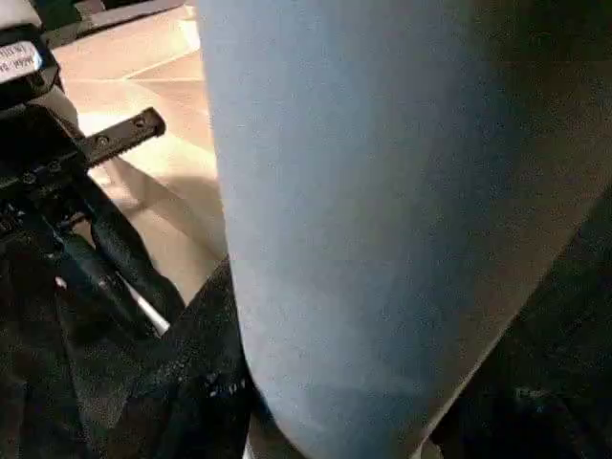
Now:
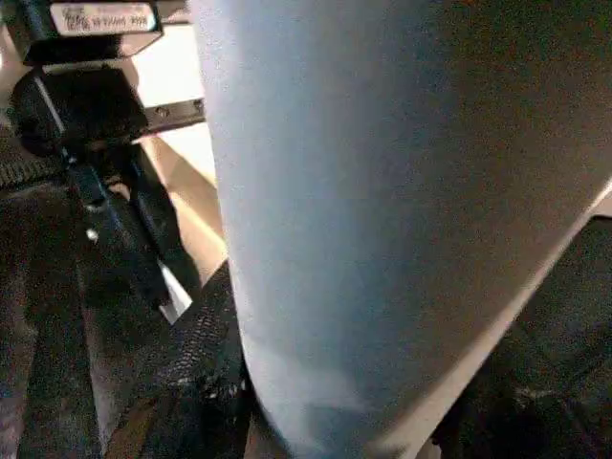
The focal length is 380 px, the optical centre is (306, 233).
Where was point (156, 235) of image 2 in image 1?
[123, 269]
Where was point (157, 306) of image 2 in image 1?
[140, 337]
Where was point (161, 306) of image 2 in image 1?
[144, 336]
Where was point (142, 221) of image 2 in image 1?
[108, 254]
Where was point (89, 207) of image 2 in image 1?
[50, 255]
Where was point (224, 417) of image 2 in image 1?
on the gripper
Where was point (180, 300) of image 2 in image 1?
[159, 326]
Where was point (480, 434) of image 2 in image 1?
on the gripper
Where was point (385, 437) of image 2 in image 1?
out of view
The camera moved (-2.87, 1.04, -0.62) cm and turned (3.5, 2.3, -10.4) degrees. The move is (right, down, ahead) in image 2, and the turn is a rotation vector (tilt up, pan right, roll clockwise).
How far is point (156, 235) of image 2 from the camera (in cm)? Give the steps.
Match in image 1: (123, 269)
Lens distortion: small
Without the rotation = (123, 269) rotated by (-3.5, -2.3, 10.4) degrees = (97, 257)
Parallax in x = 97 - 156 = -59 px
Pixels from centre = 97 - 306 = -209 px
Depth = (focal length · move right - pixels from centre · move ahead) / parallax = (380 · (-2.87) - (-209) · (-0.62)) / (-59) = (-1090.6 - 129.58) / (-59) = -1220.18 / (-59) = 20.7 cm
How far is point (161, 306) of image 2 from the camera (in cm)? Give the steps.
Match in image 1: (144, 336)
Lens distortion: small
Without the rotation = (144, 336) rotated by (-3.5, -2.3, 10.4) degrees = (104, 330)
Parallax in x = 104 - 161 = -57 px
Pixels from centre = 104 - 306 = -202 px
Depth = (focal length · move right - pixels from centre · move ahead) / parallax = (380 · (-2.87) - (-202) · (-0.62)) / (-57) = (-1090.6 - 125.24) / (-57) = -1215.84 / (-57) = 21.3 cm
